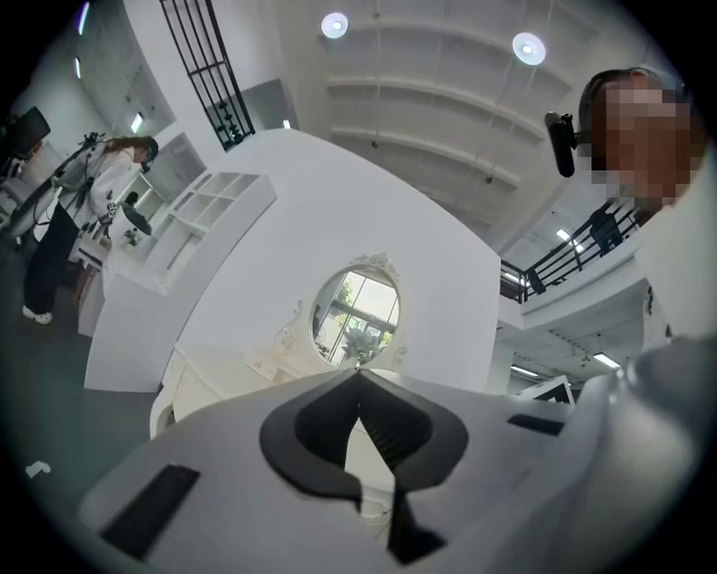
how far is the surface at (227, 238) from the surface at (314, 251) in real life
Around 677 millimeters.

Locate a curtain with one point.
I can't tell, because I don't see any curtain.

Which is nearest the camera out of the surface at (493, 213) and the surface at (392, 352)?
The surface at (392, 352) is nearer.

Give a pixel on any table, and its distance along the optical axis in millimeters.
(214, 376), 716 millimeters

